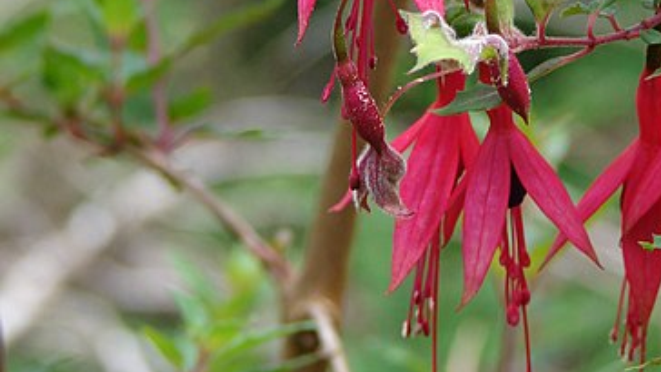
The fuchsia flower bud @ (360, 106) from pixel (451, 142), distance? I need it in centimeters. The distance is about 2.7 centimeters.
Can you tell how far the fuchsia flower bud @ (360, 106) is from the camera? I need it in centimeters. Roughly 23.4 centimeters.
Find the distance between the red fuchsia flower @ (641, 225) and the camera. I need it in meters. The depth is 0.257 meters.
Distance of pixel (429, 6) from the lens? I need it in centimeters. I'd say 23.4 centimeters.
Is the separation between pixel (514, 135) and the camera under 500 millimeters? yes
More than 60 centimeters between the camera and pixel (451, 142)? no
